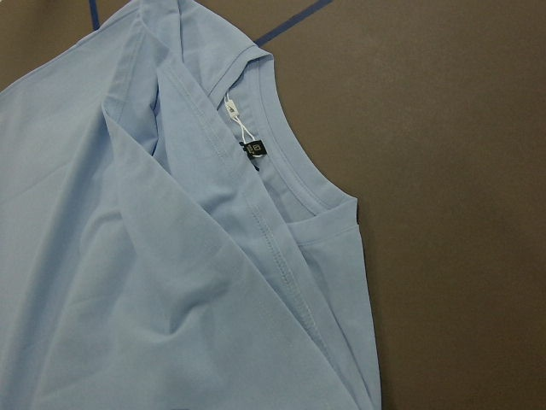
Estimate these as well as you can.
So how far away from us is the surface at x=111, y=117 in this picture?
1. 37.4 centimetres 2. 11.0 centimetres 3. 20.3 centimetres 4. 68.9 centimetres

1

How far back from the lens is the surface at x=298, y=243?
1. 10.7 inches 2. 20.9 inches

1

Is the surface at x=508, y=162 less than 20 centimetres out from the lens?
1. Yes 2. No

2

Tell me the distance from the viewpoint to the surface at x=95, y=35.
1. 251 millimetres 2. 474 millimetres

2

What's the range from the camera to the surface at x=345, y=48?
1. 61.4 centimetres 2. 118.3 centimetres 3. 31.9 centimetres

3

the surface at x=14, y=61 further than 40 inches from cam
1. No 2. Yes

1

